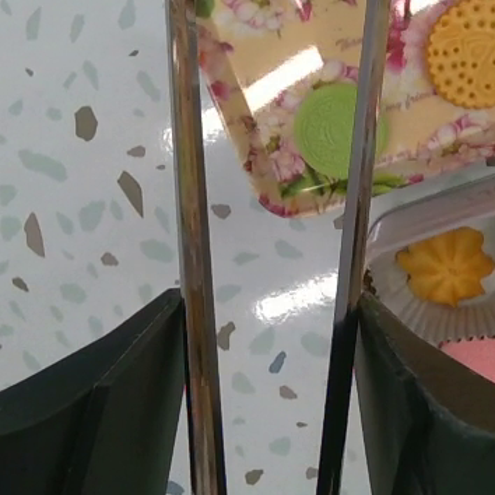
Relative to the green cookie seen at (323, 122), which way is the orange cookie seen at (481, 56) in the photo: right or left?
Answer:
Right.
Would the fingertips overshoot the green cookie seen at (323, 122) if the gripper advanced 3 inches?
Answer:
No.
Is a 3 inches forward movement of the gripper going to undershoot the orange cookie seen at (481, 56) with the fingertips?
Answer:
Yes.
